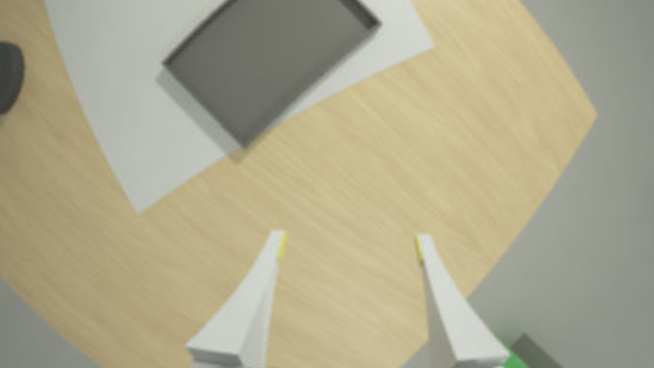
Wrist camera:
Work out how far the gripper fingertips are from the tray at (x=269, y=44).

22.8 cm

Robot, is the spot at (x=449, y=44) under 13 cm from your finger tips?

no

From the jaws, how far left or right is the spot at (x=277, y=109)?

left by 7.1 cm

